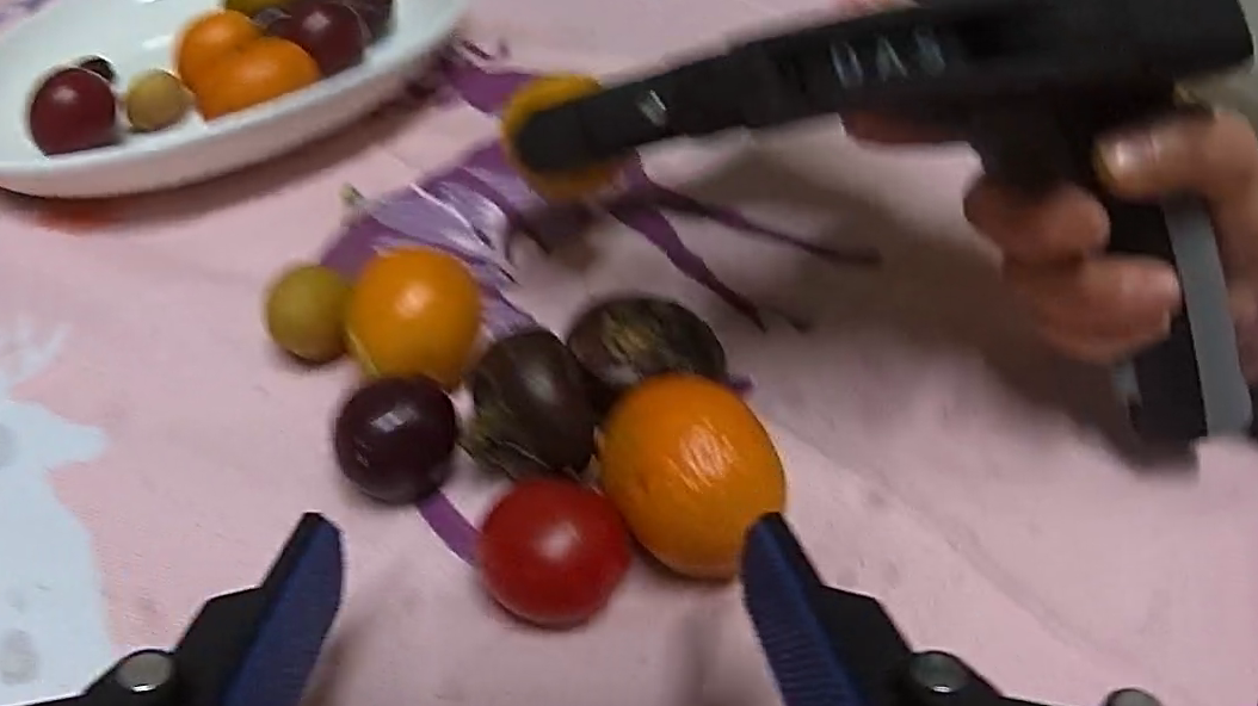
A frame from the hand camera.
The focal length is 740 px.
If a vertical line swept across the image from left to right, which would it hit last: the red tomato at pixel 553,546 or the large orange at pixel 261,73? The red tomato.
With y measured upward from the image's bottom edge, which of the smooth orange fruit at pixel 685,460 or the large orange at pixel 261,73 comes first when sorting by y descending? The large orange.
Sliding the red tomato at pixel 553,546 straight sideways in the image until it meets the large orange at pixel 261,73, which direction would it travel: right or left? Left.
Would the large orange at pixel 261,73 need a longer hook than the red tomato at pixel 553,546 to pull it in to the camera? Yes.
